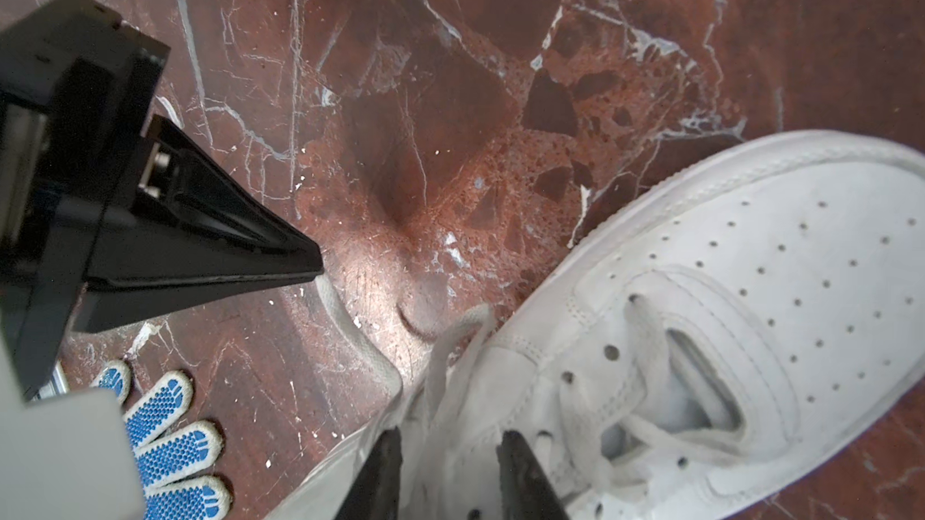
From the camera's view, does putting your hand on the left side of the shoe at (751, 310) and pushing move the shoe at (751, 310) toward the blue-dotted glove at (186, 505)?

No.

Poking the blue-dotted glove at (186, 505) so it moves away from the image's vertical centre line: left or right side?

Right.

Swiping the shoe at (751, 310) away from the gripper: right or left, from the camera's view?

Right.

